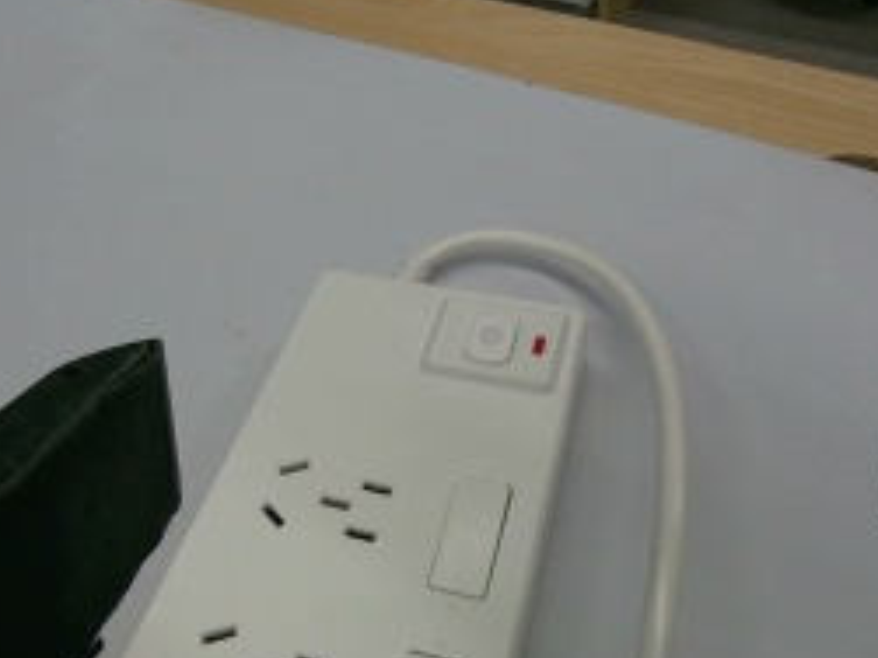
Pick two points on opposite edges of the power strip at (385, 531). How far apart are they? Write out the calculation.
Real size ≈ 8.4 cm
Edge pixels: (212, 495), (537, 563)
Size in pixels = √((537 − 212)² + (563 − 495)²) = 332 px
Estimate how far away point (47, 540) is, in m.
0.067
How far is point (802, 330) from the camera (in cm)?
24.5
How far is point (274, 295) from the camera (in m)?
0.271
